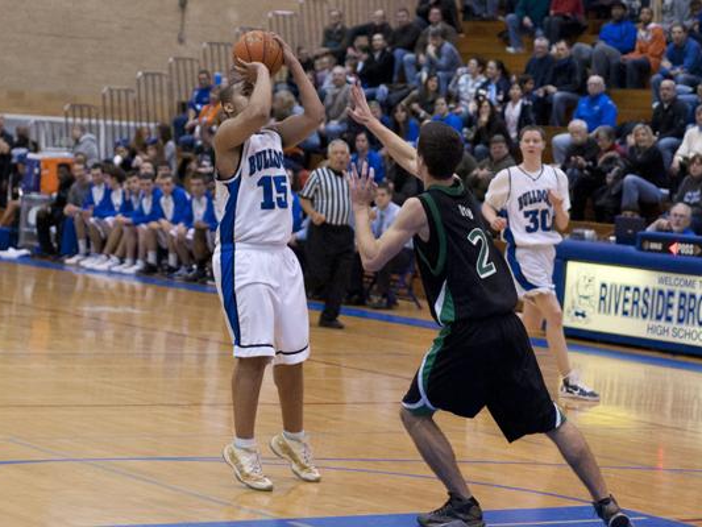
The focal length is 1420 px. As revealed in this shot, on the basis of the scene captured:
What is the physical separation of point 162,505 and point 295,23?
23.0 meters

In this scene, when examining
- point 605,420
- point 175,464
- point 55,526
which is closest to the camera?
point 55,526

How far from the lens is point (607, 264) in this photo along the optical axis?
587 inches

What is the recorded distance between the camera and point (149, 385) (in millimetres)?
10223

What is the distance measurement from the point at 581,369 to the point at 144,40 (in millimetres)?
17922

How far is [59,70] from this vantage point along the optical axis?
1107 inches

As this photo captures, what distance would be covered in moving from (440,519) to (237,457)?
119cm

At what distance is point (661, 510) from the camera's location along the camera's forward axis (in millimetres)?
6871

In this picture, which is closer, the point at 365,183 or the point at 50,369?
the point at 365,183

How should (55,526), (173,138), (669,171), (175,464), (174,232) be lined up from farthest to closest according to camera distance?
(173,138)
(174,232)
(669,171)
(175,464)
(55,526)

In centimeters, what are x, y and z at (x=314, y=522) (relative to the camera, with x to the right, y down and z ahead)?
(-16, 112, 611)

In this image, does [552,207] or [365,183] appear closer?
[365,183]

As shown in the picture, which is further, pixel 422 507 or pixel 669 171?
pixel 669 171

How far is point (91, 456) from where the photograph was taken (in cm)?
739

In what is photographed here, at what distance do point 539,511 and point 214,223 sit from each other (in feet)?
43.6

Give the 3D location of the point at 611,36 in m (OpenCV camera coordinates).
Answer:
(3.87, -3.38, 21.03)

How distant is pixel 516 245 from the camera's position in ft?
37.1

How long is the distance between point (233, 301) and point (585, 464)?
1882 mm

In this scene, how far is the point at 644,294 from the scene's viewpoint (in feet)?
47.8

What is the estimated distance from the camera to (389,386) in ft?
35.9

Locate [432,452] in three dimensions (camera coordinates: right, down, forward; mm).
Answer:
(357, 827, 6204)

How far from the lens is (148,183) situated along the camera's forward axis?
2085 centimetres

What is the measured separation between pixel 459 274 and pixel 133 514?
68.5 inches
